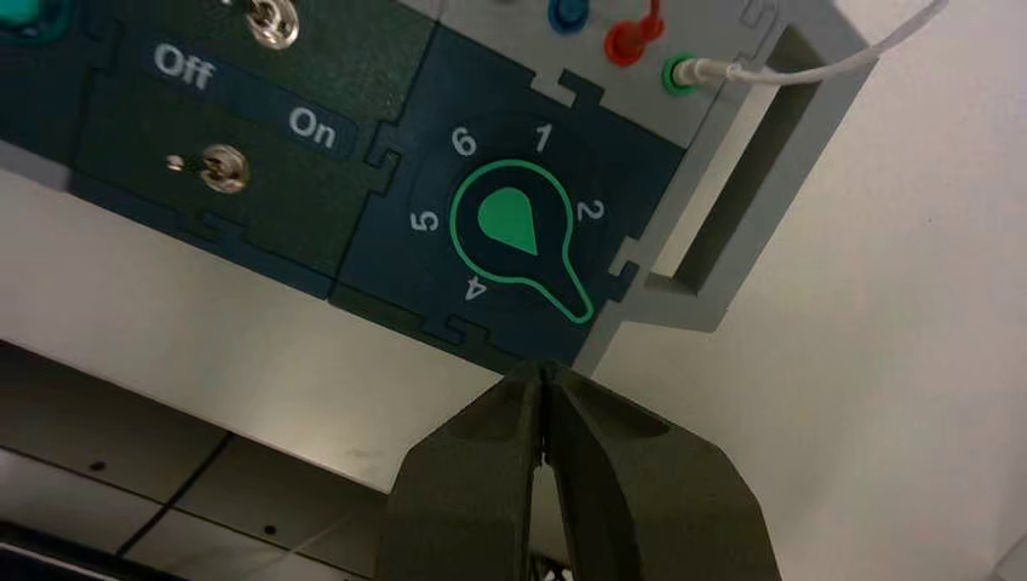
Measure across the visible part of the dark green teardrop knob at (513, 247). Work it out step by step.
True size ≈ 3.9 cm
Endpoints: (462, 259), (572, 235)
Size in pixels = √((572 − 462)² + (259 − 235)²) = 113 px
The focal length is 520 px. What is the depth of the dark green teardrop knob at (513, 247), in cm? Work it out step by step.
Depth = focal length × true size / size in pixels = 520 × 3.9 / 113 = 17.9 cm
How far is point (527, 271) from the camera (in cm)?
18.1
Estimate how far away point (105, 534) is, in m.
0.399
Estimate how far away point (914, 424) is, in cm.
33.5
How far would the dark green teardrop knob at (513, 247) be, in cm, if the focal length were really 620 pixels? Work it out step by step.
Depth = focal length × true size / size in pixels = 620 × 3.9 / 113 = 21.4 cm
